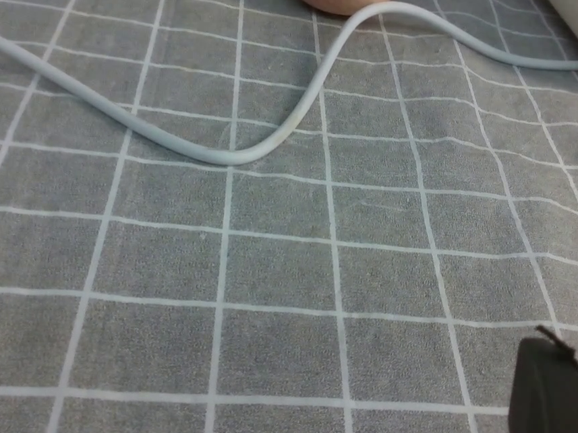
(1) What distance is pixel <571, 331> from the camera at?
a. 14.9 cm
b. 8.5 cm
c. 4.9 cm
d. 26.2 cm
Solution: d
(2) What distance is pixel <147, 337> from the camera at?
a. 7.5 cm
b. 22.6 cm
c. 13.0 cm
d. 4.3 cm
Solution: b
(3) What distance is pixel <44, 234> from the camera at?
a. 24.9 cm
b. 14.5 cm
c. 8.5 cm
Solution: a
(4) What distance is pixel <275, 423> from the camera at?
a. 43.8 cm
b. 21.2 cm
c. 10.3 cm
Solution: b
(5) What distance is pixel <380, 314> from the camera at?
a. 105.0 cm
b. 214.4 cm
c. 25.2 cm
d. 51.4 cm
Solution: c
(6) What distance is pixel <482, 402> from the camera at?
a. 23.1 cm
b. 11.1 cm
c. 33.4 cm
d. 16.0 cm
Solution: a
